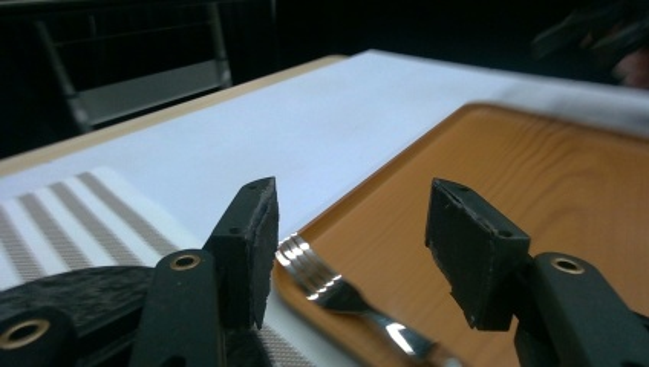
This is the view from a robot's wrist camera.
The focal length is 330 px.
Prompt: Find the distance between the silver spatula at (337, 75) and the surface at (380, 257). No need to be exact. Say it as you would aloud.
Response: no silver spatula visible

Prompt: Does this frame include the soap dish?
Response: no

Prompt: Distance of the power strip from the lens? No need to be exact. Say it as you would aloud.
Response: no power strip in view

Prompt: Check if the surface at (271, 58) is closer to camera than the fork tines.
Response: no

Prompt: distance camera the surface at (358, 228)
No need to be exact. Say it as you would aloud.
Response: twenty-five centimetres

